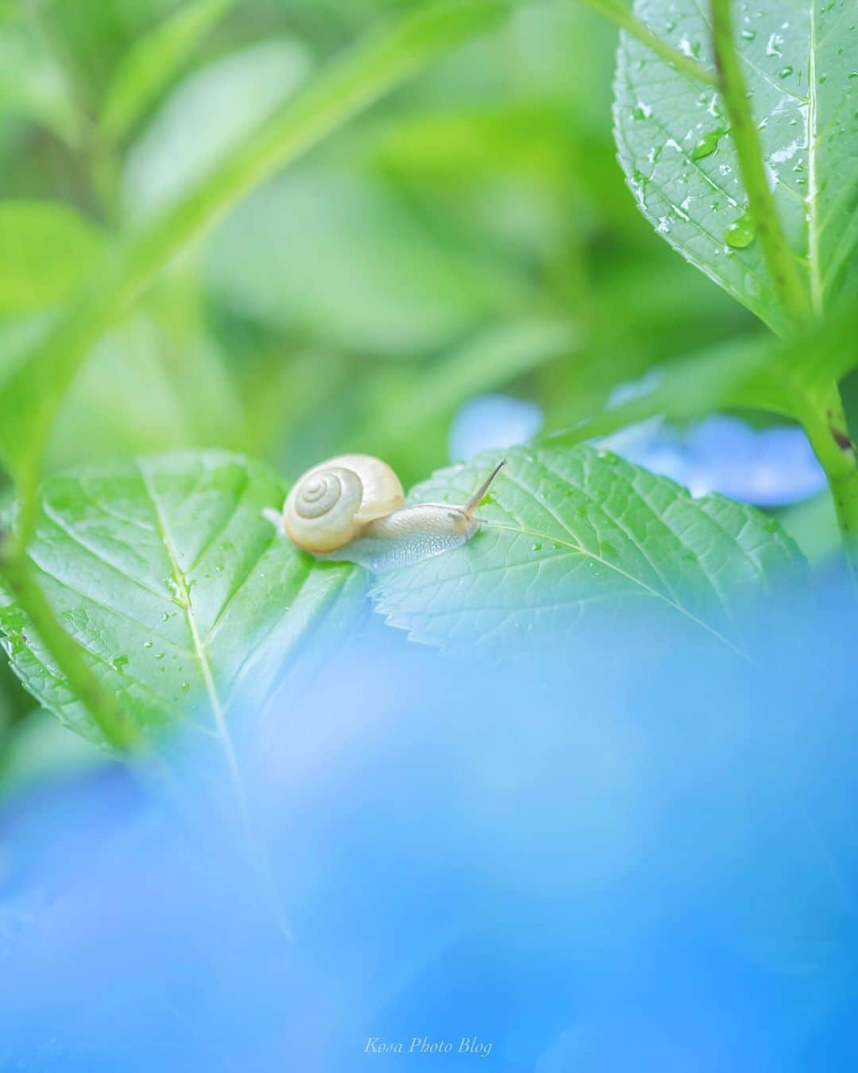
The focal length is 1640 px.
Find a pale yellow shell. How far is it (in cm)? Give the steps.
Location: (340, 501)
Edge pixels: (285, 530), (392, 472)
Size in pixels = √((392 - 285)² + (530 - 472)²) = 122 px
Physical size ≈ 1.7 cm
Distance from the camera = focal length · physical size / size in pixels = 1640 · 1.7 / 122 = 22.9 cm
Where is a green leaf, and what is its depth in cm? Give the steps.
Location: (582, 552)
Edge pixels: (380, 575), (791, 543)
Size in pixels = √((791 - 380)² + (575 - 543)²) = 412 px
Physical size ≈ 4.8 cm
Distance from the camera = focal length · physical size / size in pixels = 1640 · 4.8 / 412 = 19.1 cm
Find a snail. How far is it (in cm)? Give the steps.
Location: (371, 515)
Edge pixels: (266, 511), (478, 526)
Size in pixels = √((478 - 266)² + (526 - 511)²) = 213 px
Physical size ≈ 3.0 cm
Distance from the camera = focal length · physical size / size in pixels = 1640 · 3.0 / 213 = 23.1 cm
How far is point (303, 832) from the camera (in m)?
0.169
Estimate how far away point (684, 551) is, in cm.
19.1
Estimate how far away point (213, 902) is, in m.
0.170
